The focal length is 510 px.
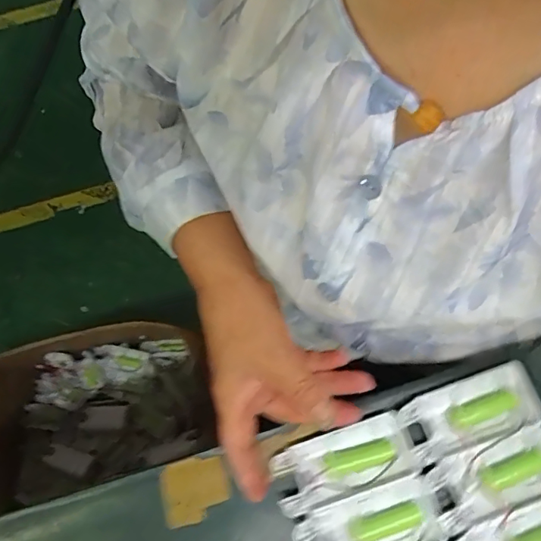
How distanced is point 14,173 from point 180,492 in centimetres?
122.3

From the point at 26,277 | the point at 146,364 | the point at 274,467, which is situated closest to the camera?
the point at 274,467

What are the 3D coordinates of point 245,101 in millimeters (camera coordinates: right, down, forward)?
(-15, -100, 299)

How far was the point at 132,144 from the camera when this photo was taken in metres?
0.373

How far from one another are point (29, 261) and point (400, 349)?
119.4 centimetres

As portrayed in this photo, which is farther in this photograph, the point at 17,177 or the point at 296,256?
the point at 17,177

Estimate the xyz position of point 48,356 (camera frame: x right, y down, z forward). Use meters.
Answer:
(-0.393, 0.152, 0.906)

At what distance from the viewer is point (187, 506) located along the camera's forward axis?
366mm

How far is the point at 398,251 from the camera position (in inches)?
10.50

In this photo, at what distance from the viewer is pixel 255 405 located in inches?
13.60

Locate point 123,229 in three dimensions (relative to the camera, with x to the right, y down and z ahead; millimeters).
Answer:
(-368, -104, 1275)

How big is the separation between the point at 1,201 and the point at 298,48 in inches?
51.06

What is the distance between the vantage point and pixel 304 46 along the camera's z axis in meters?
0.233

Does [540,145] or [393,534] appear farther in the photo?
[393,534]

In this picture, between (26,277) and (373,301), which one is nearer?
(373,301)

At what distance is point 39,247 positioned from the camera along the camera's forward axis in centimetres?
136.0

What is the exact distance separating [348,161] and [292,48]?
6.2cm

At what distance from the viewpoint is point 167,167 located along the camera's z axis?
0.369m

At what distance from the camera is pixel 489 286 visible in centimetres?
27.4

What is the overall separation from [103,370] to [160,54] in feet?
2.464

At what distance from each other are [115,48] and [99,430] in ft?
2.435

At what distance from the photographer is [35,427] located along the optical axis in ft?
2.959

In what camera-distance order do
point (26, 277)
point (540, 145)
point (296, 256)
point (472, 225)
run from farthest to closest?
point (26, 277)
point (296, 256)
point (472, 225)
point (540, 145)
